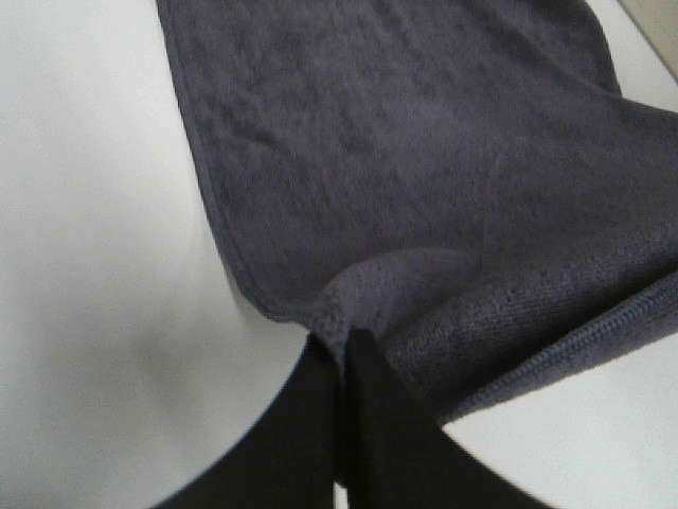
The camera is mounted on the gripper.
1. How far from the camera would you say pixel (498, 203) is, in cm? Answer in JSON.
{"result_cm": 28.5}
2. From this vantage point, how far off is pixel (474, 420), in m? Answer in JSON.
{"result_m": 0.239}
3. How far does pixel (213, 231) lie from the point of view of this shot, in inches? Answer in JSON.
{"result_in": 8.9}
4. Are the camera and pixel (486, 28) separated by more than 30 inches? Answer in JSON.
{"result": false}
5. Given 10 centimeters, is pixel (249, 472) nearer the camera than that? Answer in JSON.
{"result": true}
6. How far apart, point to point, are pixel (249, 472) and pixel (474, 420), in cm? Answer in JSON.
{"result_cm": 19.6}
